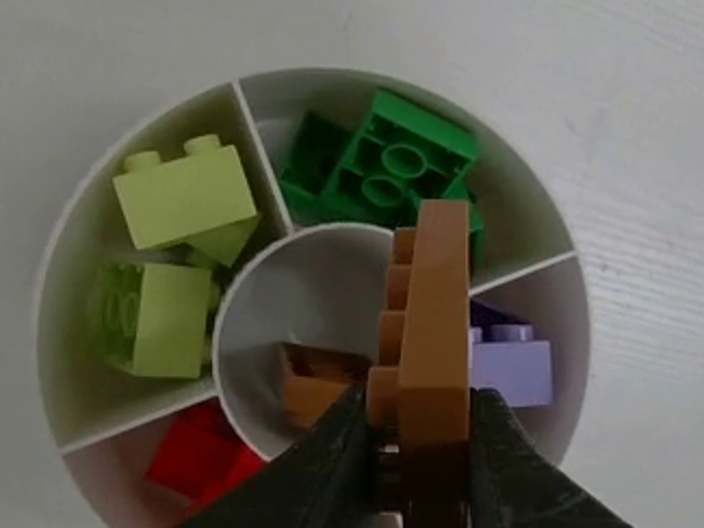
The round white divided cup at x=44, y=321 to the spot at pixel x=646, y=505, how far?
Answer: 244 millimeters
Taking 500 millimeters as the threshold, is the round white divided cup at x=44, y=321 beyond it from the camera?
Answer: No
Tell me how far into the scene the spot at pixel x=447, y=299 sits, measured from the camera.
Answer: 134 millimeters
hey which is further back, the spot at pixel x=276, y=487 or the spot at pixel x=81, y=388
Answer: The spot at pixel x=81, y=388
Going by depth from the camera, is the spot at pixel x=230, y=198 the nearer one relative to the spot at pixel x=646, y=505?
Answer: Yes
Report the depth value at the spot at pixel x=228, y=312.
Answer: 202 millimeters
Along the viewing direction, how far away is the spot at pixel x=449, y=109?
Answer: 232 millimeters
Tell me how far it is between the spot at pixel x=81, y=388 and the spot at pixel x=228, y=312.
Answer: 59 millimeters
